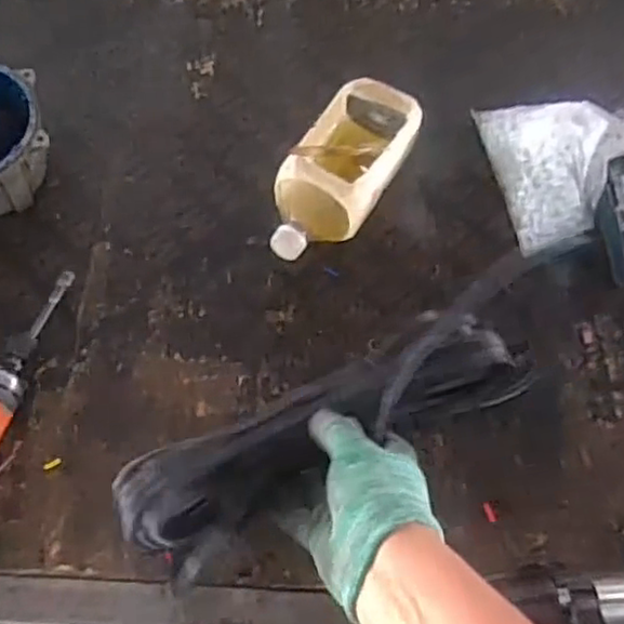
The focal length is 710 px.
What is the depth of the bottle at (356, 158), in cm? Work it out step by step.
Endpoints: (391, 86), (281, 259)
Actual size ≈ 20.6 cm
Size in the image = √((391 − 281)² + (259 − 86)²) = 205 px
Distance from the camera = focal length × actual size ÷ size in the image = 710 × 20.6 ÷ 205 = 71.3 cm
